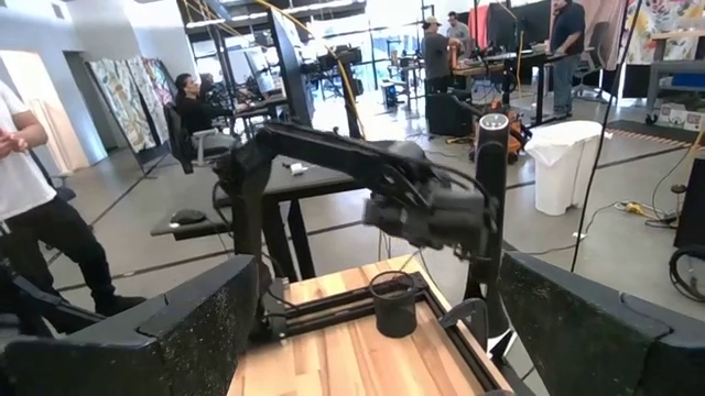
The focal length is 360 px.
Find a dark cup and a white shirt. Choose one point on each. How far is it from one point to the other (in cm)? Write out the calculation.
Dark cup: pixel (392, 303), depth: about 69.8 cm
White shirt: pixel (28, 191), depth: about 161.5 cm
Gap across the image: about 156.5 cm
Depth gap = 161.5 - 69.8 = 91.7 cm
Straight-line distance = sqrt(gap across the image^2 + depth gap^2) = sqrt(156.5^2 + 91.7^2) = 181.4 cm
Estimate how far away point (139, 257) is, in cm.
295.7
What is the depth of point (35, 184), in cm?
164.0
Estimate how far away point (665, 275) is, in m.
1.982
